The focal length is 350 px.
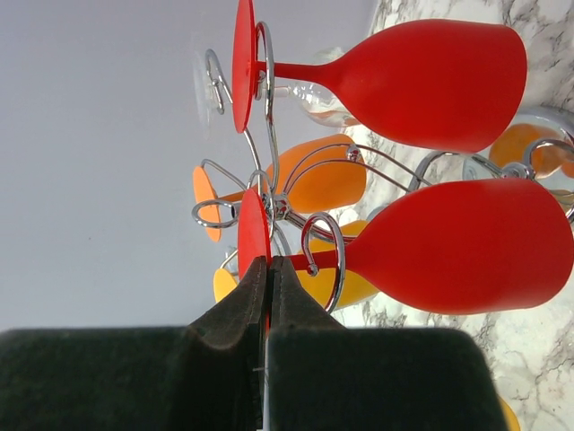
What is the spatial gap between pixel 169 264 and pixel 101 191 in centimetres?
24.7

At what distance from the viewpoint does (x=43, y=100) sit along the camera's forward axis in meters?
0.493

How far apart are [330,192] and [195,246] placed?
0.501 m

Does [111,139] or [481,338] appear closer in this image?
[481,338]

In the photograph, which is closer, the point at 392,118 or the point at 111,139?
the point at 392,118

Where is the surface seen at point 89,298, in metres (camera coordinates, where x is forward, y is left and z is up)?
(0.774, 0.446, -0.179)

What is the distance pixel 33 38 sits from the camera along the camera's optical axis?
443 millimetres

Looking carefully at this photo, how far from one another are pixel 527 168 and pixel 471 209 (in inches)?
9.72

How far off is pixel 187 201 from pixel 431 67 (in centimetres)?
58.6

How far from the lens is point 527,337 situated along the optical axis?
0.419 m

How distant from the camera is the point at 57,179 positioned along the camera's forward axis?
57.6 centimetres

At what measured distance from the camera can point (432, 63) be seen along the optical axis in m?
0.202

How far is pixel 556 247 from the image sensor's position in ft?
0.597

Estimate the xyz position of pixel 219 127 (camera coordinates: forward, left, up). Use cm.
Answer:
(62.7, 12.6, 16.1)

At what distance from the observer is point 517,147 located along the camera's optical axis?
1.237 ft

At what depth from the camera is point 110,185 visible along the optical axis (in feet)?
2.034

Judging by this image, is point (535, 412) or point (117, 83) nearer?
point (535, 412)
